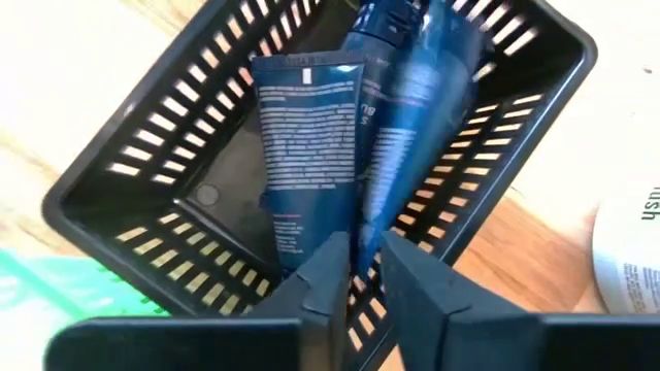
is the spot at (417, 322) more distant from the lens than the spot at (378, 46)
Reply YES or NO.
NO.
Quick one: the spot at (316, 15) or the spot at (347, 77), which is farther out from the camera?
The spot at (316, 15).
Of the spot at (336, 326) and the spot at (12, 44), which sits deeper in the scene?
The spot at (12, 44).
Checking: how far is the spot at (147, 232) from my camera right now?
12cm.
